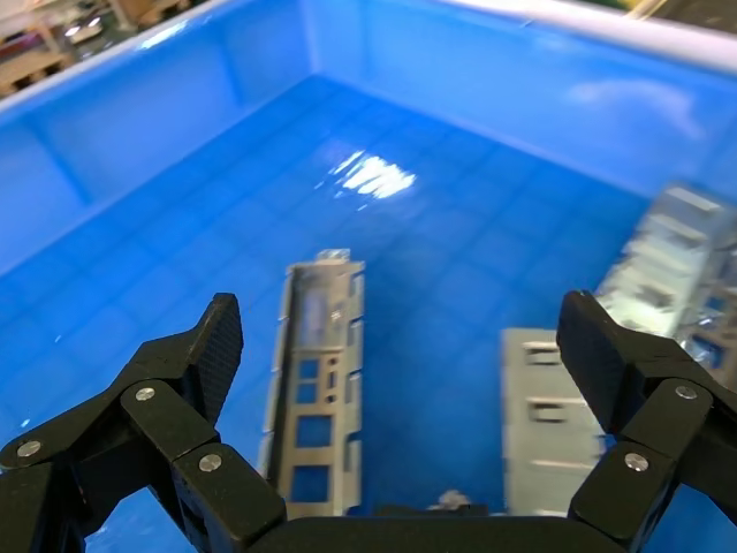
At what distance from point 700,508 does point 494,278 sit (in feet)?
0.40

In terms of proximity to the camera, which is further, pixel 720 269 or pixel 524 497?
pixel 720 269

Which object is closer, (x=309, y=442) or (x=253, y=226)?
(x=309, y=442)

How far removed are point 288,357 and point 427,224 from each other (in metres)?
0.11

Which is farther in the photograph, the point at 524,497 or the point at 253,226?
the point at 253,226

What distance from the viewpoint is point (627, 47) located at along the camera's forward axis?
0.25 metres

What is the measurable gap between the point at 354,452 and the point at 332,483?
1.9 cm

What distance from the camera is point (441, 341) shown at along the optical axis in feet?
0.74

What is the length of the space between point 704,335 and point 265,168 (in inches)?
9.71

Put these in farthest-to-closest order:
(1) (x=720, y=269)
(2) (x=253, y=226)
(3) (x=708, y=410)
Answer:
(2) (x=253, y=226)
(1) (x=720, y=269)
(3) (x=708, y=410)

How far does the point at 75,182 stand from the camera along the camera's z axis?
0.28 metres

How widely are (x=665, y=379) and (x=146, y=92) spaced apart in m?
0.29

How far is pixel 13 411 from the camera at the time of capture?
0.21 meters

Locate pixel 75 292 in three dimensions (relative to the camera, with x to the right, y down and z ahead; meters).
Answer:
(-0.151, 0.008, 0.256)

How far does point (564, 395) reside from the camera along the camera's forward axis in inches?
7.46

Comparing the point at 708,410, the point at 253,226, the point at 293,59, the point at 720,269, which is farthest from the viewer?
the point at 293,59

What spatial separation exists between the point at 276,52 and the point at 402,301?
215 millimetres

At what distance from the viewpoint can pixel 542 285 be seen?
9.56 inches

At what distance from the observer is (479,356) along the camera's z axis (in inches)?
8.66

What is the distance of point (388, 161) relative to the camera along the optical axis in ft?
1.02

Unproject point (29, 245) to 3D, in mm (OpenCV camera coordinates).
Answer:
(-184, -17, 270)

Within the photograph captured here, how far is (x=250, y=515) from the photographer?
7.3cm

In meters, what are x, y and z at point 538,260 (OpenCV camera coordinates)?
(0.086, -0.008, 0.253)
